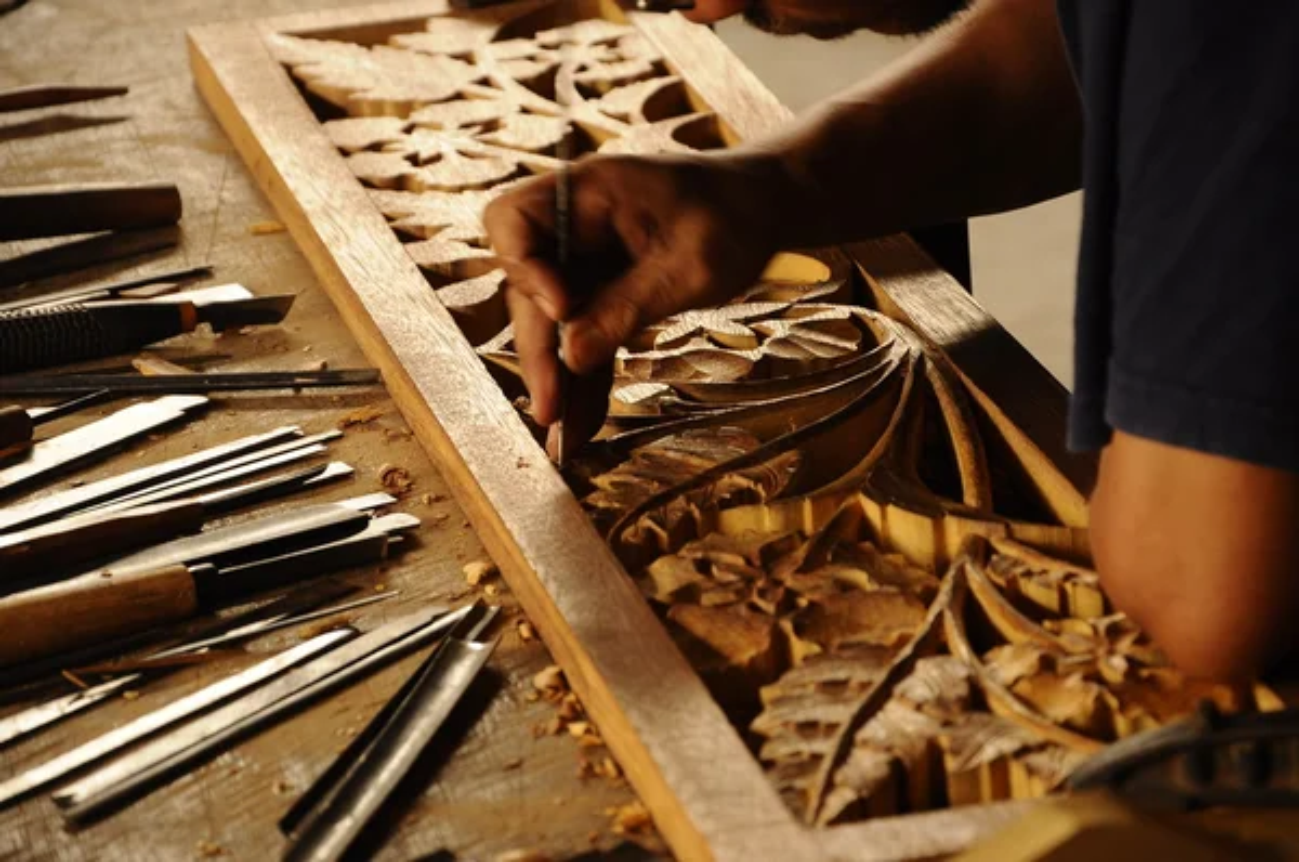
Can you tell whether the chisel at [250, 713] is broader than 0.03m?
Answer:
No.
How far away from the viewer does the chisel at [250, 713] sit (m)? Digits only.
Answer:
1.161
